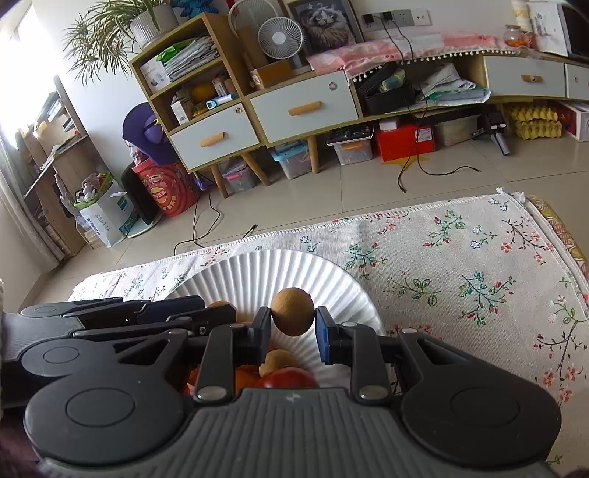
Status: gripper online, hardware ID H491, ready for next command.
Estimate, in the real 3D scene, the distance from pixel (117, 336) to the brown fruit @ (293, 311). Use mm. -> 91 mm
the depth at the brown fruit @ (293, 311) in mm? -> 137 mm
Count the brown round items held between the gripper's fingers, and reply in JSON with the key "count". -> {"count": 1}
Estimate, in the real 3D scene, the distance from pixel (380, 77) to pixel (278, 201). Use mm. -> 616 mm
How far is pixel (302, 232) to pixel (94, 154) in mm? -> 1877 mm
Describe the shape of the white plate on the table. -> round with a ridged rim
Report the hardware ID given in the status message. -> H491
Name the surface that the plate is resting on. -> a white floral-patterned tablecloth
